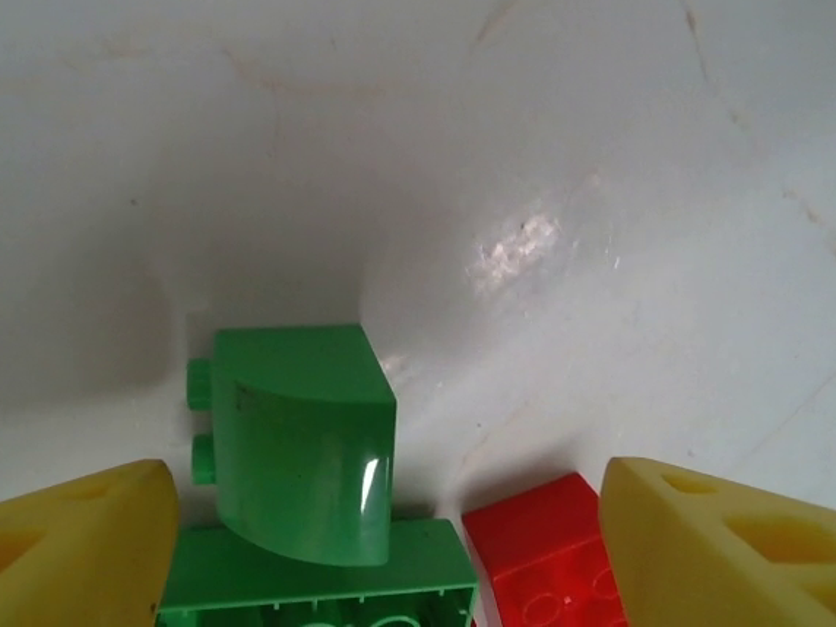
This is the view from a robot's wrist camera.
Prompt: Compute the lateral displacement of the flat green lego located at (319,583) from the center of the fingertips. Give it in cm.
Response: 1.3 centimetres left.

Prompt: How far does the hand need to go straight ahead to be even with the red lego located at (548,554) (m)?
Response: 0.015 metres.

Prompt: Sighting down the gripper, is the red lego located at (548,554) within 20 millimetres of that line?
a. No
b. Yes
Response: a

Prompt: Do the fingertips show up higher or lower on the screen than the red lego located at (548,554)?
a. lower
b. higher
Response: b

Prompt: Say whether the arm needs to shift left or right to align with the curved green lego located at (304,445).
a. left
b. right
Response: a

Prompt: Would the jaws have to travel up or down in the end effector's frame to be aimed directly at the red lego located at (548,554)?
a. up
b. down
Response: b

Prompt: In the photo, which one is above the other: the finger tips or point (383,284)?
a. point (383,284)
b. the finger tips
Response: a

